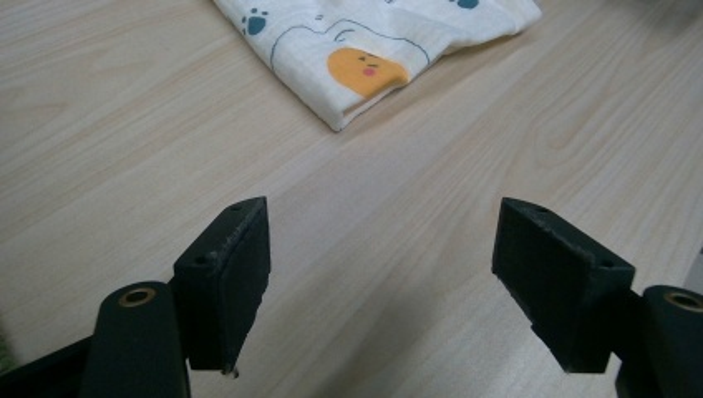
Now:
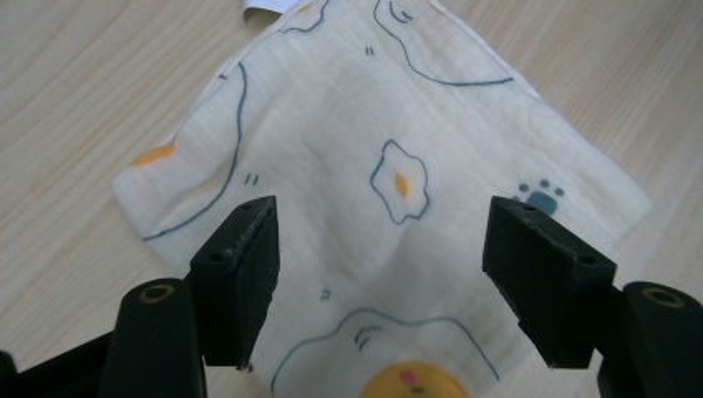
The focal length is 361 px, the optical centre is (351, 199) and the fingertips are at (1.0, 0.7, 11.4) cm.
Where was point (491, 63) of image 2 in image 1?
out of view
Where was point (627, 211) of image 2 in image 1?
[522, 8]
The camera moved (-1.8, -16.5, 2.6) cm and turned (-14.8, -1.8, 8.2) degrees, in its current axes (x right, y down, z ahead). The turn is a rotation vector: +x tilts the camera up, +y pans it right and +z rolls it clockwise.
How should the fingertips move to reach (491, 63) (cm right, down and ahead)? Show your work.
In image 1: out of view, so can't triangulate
Depth by eye ≈ 15.0 cm
Right of the camera = (x - centre x) × depth / focal length = (491 - 351) × 15.0 / 361 = 5.8 cm
Down from the camera = (y - centre y) × depth / focal length = (63 - 199) × 15.0 / 361 = -5.7 cm
From the fingertips = (right, down, depth) - fingertips = (5.8, -5.7, 15.0) - (1.0, 0.7, 11.4) = (4.8, -6.4, 3.6) cm
Between the fingers? no
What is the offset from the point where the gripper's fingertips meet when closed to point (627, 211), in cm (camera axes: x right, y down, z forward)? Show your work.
In image 1: (522, 8)
Lens distortion: small
Without the rotation = (522, 8) rotated by (14.8, 1.8, -8.2) degrees = (531, -170)
Parallax in y = -170 - 211 = -381 px
Pixels from centre = -170 - 199 = -369 px
Depth = (focal length × move down - pixels from centre × move ahead) / parallax = (361 × (-16.5) - (-369) × 2.6) / (-381) = (-5956.5 - (-959.4)) / (-381) = -4997.1 / (-381) = 13.1 cm
Right of the camera = (x - centre x) × depth / focal length = (627 - 351) × 13.1 / 361 = 10.0 cm
Down from the camera = (y - centre y) × depth / focal length = (211 - 199) × 13.1 / 361 = 0.4 cm
From the fingertips = (right, down, depth) - fingertips = (10.0, 0.4, 13.1) - (1.0, 0.7, 11.4) = (9.0, -0.3, 1.7) cm
Between the fingers? no
